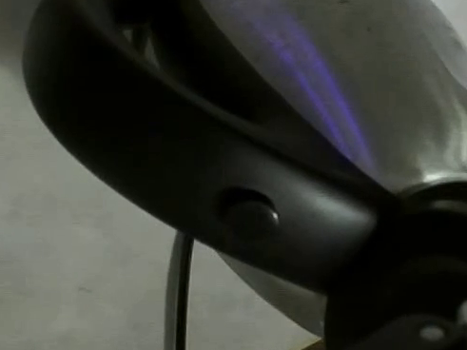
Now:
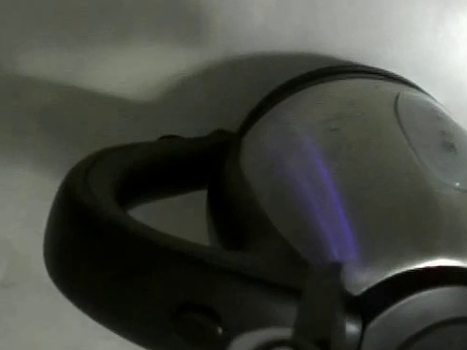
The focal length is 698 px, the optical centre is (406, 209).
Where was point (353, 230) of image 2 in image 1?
[382, 124]
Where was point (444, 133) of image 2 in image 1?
[442, 27]
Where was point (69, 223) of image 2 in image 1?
[87, 69]
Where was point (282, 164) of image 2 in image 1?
[274, 26]
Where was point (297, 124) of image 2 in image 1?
out of view
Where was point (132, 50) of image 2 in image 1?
out of view
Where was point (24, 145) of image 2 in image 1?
out of view
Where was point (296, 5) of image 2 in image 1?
out of view
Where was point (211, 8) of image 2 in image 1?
out of view
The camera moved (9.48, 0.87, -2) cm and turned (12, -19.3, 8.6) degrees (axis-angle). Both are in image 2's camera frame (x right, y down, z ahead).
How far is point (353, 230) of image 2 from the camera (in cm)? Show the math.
Match in image 1: (382, 124)
Lens distortion: small
Corrected for the turn = (382, 124) rotated by (-12, 19.3, -8.6) degrees = (622, 257)
Disparity in x = 622 - 353 = 269 px
Pixels from centre = 622 - 406 = 216 px
Depth = (focal length · move right - pixels from centre · move ahead) / disparity = (698 · 9.48 - 216 · (-2)) / 269 = (6617.04 - (-432)) / 269 = 7049.04 / 269 = 26.2 cm
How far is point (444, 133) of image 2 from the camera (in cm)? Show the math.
Match in image 1: (442, 27)
Lens distortion: small
Corrected for the turn = (442, 27) rotated by (-12, 19.3, -8.6) degrees = (667, 149)
Disparity in x = 667 - 444 = 223 px
Pixels from centre = 667 - 406 = 261 px
Depth = (focal length · move right - pixels from centre · move ahead) / disparity = (698 · 9.48 - 261 · (-2)) / 223 = (6617.04 - (-522)) / 223 = 7139.04 / 223 = 32.0 cm
